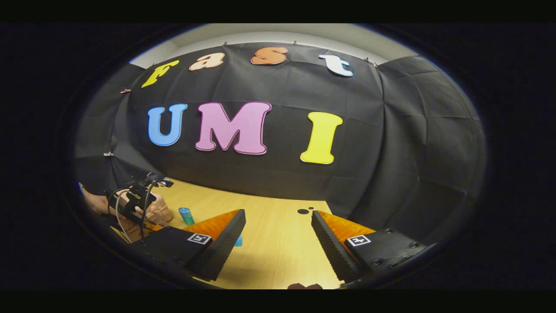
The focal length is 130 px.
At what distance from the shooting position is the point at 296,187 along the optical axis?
0.67m

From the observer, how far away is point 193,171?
66.3 cm

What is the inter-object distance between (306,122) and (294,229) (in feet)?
1.68

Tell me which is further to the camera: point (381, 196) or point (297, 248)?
point (381, 196)

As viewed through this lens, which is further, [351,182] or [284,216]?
[351,182]

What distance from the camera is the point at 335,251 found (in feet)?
0.22

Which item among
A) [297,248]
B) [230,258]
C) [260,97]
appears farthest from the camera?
[260,97]

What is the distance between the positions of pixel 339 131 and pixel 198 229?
645 mm

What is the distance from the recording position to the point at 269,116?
549mm

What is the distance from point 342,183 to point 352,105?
0.48 m

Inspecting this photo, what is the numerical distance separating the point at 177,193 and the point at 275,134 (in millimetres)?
678

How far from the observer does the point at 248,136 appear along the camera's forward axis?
0.58 m

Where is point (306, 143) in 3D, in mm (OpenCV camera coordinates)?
(128, -123, 586)

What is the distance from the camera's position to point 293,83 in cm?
48.8

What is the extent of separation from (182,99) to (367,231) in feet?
3.05

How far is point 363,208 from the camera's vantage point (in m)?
0.64

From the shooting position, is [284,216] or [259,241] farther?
[284,216]

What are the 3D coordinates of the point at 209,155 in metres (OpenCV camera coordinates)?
(-0.364, -0.067, 0.621)

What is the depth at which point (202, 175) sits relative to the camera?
66.9 cm

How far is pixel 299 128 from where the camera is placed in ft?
1.85

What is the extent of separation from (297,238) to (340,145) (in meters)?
0.50

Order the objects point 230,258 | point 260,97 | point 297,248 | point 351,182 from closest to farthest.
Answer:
point 230,258 < point 297,248 < point 260,97 < point 351,182

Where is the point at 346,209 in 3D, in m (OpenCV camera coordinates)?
(0.441, 0.312, 0.717)
